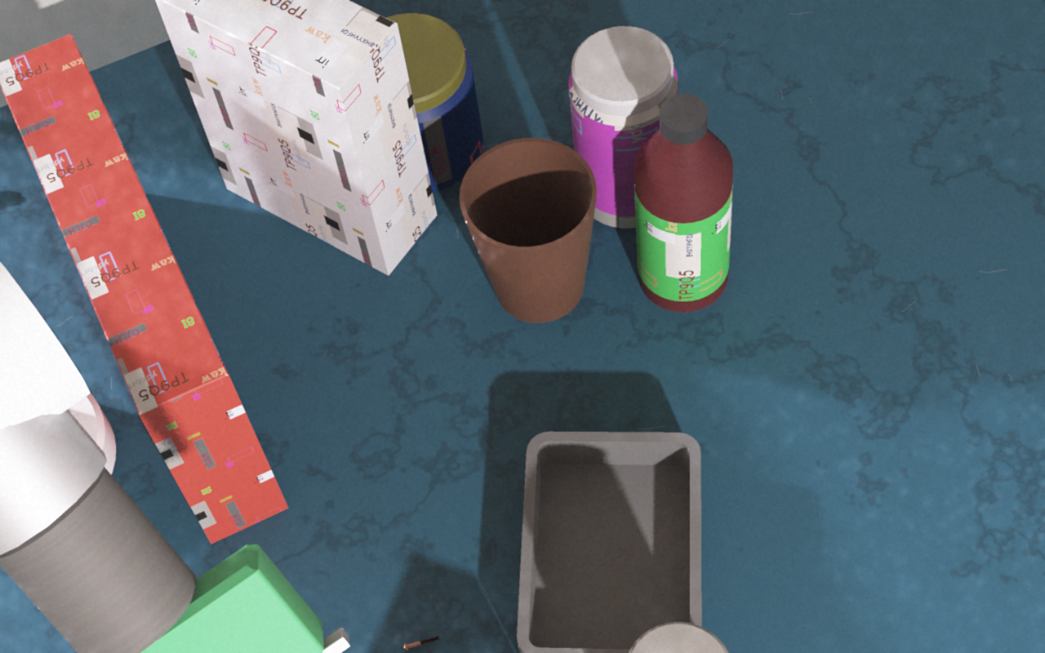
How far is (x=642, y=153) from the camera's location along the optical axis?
1.14 meters

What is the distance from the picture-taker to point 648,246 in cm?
118.6

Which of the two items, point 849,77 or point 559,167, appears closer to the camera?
point 559,167

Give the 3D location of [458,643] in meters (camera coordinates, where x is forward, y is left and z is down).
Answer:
(1.124, 0.041, 0.203)

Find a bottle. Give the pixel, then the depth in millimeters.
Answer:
[683,209], 1129 millimeters

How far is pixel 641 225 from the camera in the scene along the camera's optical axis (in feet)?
3.86

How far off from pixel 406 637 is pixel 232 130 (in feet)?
1.23

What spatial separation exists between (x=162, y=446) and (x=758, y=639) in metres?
0.39

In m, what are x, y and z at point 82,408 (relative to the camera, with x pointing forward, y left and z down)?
(1.195, 0.298, 0.056)

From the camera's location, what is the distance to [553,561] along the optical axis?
114.5 cm

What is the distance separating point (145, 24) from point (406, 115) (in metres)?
0.49

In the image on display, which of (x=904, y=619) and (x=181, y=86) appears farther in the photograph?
(x=181, y=86)

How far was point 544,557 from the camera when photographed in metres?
1.15

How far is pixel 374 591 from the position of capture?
1.15 meters

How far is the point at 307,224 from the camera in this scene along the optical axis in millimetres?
1286

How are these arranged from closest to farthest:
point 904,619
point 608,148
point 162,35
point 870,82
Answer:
point 904,619
point 608,148
point 870,82
point 162,35

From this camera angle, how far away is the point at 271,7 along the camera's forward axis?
1.13m

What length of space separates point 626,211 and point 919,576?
1.074 ft
